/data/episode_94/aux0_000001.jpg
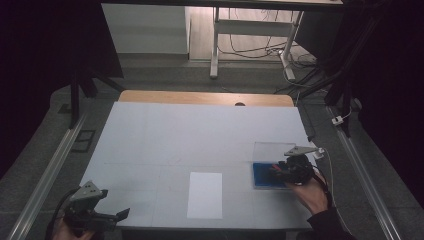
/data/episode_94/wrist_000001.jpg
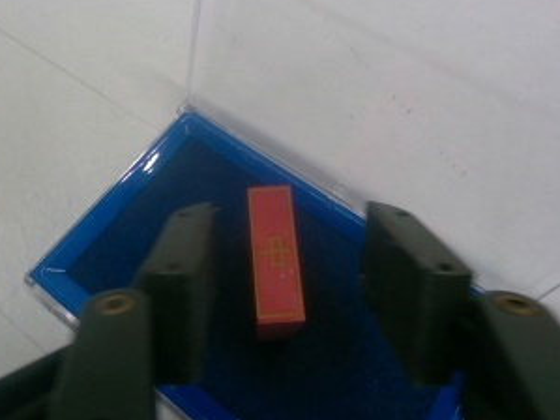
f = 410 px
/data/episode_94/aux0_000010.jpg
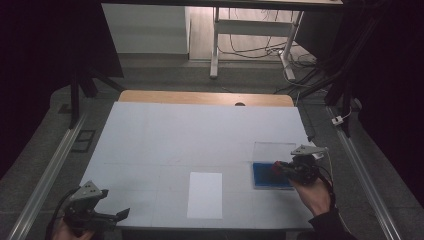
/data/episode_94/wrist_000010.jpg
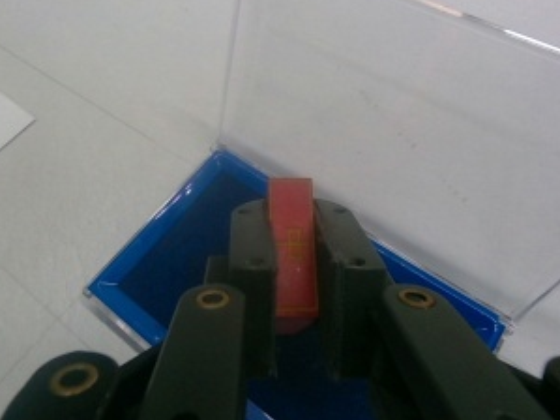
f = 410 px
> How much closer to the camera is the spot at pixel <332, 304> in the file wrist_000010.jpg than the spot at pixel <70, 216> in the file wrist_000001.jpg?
3.0 inches
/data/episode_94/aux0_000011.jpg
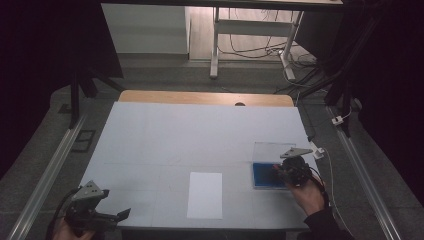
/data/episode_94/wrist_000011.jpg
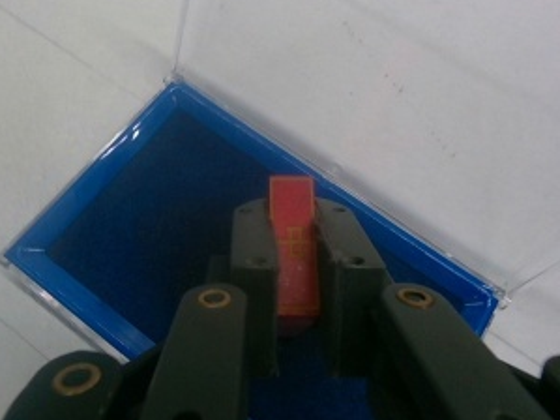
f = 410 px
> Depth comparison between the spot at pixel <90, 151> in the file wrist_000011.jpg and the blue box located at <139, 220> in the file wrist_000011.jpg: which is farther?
The spot at pixel <90, 151> in the file wrist_000011.jpg
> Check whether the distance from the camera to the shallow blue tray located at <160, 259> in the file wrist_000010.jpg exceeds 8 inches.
No
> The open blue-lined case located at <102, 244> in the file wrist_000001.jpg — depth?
5.3 inches
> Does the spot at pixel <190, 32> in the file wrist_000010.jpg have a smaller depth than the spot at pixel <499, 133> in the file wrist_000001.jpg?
No
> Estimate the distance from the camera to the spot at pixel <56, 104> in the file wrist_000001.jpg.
6.9 inches
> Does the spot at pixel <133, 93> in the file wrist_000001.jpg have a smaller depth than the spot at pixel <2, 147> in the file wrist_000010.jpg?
Yes
